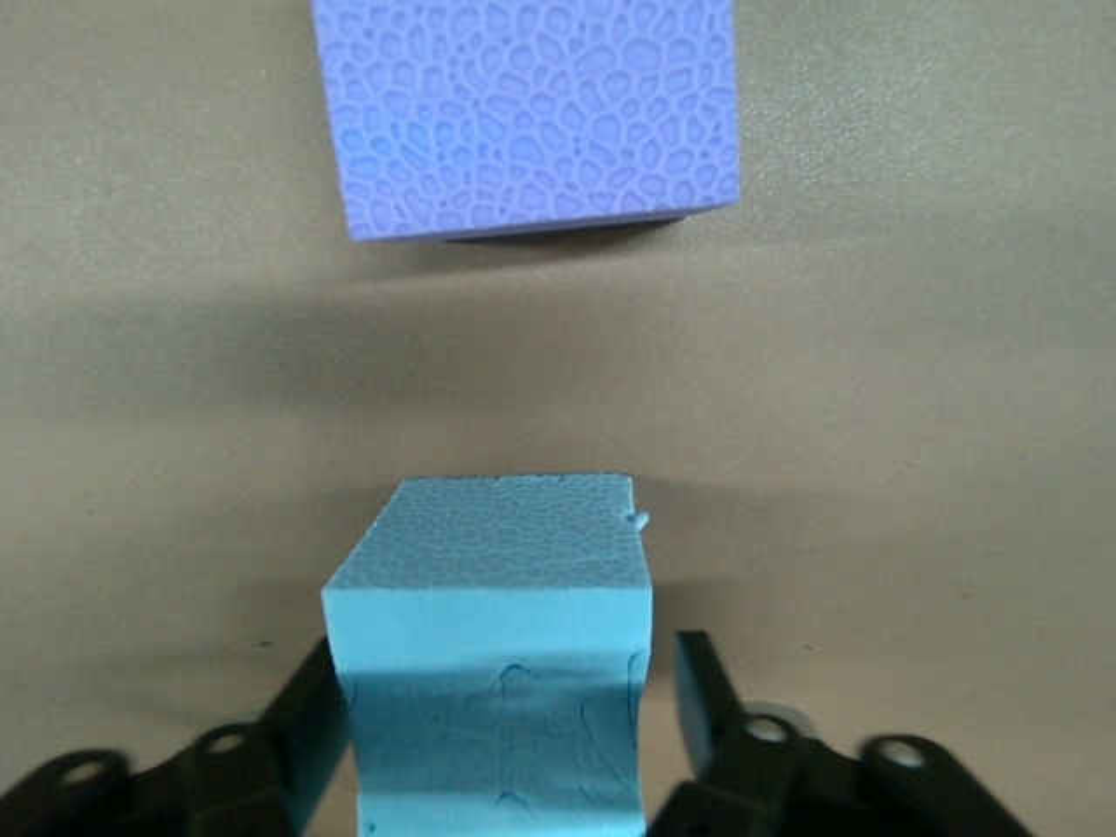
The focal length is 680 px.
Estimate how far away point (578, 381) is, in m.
0.16
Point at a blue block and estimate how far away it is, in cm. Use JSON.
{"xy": [489, 663], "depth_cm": 11.8}
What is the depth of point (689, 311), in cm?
15.6
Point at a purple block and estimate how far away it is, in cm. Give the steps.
Position in the image: (525, 112)
Edge pixels: (331, 120), (737, 111)
Apparent size = √((737 - 331)² + (120 - 111)²) = 406 px
Physical size ≈ 5.6 cm
Distance from the camera = focal length · physical size / apparent size = 680 · 5.6 / 406 = 9.4 cm
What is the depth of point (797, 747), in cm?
11.1
